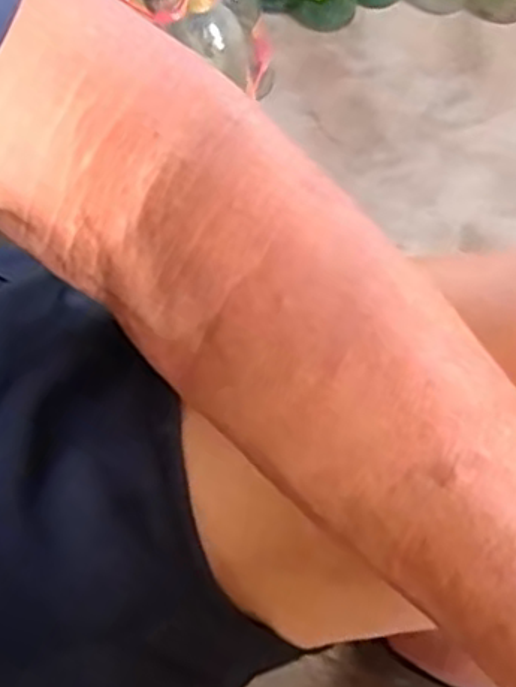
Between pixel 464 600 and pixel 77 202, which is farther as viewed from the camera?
pixel 77 202

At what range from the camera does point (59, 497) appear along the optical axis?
0.34 meters

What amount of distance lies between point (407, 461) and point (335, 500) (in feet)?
0.09

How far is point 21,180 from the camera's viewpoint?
0.770 feet

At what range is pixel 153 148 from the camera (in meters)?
0.23

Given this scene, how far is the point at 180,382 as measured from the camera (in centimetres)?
25.9

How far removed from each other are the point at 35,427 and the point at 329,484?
0.16 meters

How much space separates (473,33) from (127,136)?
2.919ft

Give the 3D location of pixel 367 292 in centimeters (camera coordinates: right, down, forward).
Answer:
(2.8, -1.3, 22.5)

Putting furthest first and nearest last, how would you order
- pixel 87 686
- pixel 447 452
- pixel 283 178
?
pixel 87 686 → pixel 283 178 → pixel 447 452

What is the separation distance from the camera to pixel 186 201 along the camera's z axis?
0.23 metres

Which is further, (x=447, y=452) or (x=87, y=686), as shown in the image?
(x=87, y=686)

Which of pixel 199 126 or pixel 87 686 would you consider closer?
pixel 199 126

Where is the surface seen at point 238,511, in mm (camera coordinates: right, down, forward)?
(-7, 60, 322)

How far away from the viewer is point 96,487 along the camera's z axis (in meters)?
0.34

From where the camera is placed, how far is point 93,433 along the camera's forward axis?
333 millimetres

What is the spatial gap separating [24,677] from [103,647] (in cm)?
4.2

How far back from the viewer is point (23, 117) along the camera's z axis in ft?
0.74

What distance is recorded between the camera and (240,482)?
318 mm

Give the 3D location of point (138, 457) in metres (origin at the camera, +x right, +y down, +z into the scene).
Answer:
(-0.044, 0.041, 0.328)

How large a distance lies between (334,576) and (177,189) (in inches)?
6.59

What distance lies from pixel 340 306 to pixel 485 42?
0.89m

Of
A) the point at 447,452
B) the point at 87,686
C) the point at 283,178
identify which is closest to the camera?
the point at 447,452
